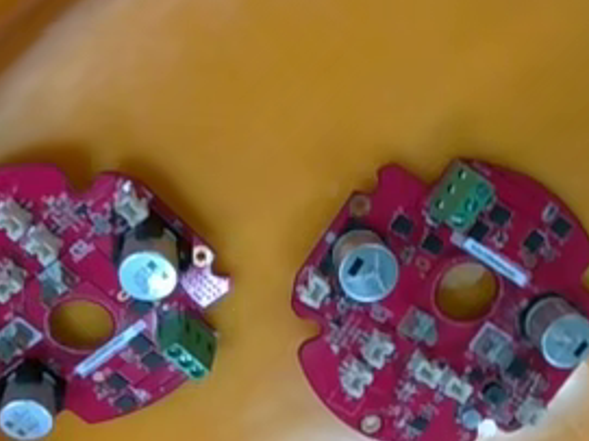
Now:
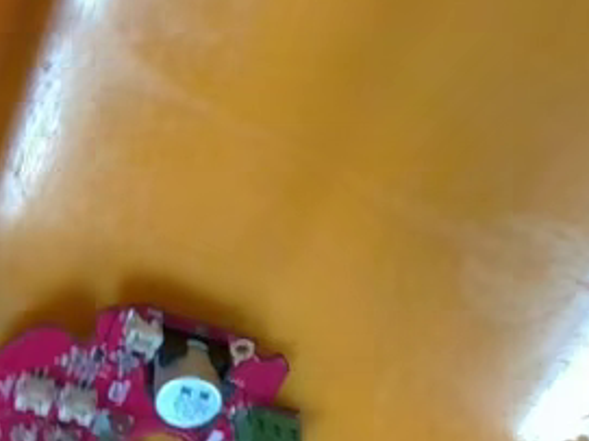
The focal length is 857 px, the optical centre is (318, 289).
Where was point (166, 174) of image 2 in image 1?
[207, 83]
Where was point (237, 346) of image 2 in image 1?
[199, 251]
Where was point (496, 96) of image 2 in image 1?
[486, 135]
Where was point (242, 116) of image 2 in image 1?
[290, 64]
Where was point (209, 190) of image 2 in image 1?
[236, 112]
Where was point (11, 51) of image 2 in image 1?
out of view
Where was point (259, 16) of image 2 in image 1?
out of view
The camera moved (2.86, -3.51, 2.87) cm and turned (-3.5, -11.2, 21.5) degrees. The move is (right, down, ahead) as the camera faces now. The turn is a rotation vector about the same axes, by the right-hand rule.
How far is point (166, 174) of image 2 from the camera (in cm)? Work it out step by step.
Same point in image 1: (207, 83)
Lens distortion: small
Without the rotation = (207, 83) rotated by (3.5, 11.2, -21.5) degrees = (293, 56)
Parallax in x = 293 - 166 = 127 px
Pixels from centre = 293 - 318 = -25 px
Depth = (focal length × move right - pixels from centre × move ahead) / parallax = (857 × 2.86 - (-25) × 2.87) / 127 = (2451.02 - (-71.75)) / 127 = 2522.77 / 127 = 19.9 cm
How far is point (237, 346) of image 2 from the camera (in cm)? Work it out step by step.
Same point in image 1: (199, 251)
Lens distortion: small
Without the rotation = (199, 251) rotated by (3.5, 11.2, -21.5) degrees = (348, 215)
Parallax in y = 215 - 346 = -131 px
Pixels from centre = 215 - 289 = -74 px
Depth = (focal length × move down - pixels from centre × move ahead) / parallax = (857 × (-3.51) - (-74) × 2.87) / (-131) = (-3008.07 - (-212.38)) / (-131) = -2795.69 / (-131) = 21.3 cm
